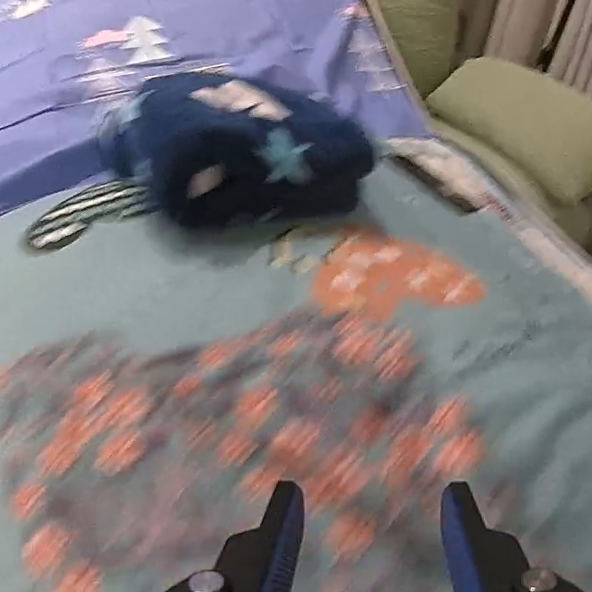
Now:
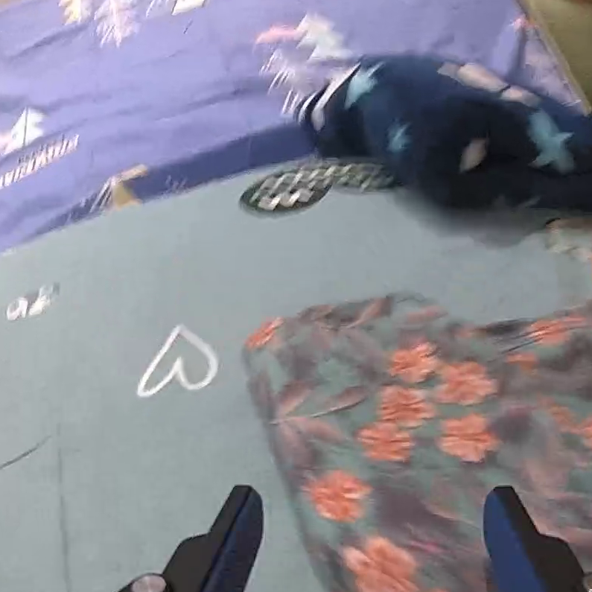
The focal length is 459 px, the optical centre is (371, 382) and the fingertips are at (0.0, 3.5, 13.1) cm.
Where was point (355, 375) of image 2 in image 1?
[43, 410]
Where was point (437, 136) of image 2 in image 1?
[168, 170]
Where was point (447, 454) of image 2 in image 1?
[96, 469]
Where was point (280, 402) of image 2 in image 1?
[0, 435]
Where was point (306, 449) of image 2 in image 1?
[10, 470]
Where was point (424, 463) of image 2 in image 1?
[77, 478]
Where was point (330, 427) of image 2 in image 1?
[22, 452]
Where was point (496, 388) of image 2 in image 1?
[145, 411]
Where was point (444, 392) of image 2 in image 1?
[105, 418]
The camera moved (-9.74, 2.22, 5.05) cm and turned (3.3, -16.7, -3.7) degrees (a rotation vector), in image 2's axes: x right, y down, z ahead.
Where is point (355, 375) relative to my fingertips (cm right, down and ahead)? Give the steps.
In image 1: (43, 410)
Lens distortion: too large to triangulate
Estimated depth: about 18.2 cm
Right of the camera = (x - centre x) * depth / focal length = (355 - 371) * 18.2 / 459 = -0.6 cm
Down from the camera = (y - centre y) * depth / focal length = (375 - 382) * 18.2 / 459 = -0.3 cm
Offset = (right, down, depth) - fingertips = (-0.6, -0.3, 18.2) - (0.0, 3.5, 13.1) = (-0.6, -3.8, 5.1) cm
Is that point where the fingertips would close? no
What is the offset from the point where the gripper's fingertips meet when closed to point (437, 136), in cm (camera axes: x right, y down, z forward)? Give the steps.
In image 1: (168, 170)
Lens distortion: too large to triangulate
Estimated depth: about 28.6 cm
Right of the camera: about 4.6 cm
Down from the camera: about -17.2 cm
Offset = (right, down, depth) - fingertips = (4.6, -17.2, 28.6) - (0.0, 3.5, 13.1) = (4.6, -20.7, 15.5) cm
Is that point where the fingertips would close? no
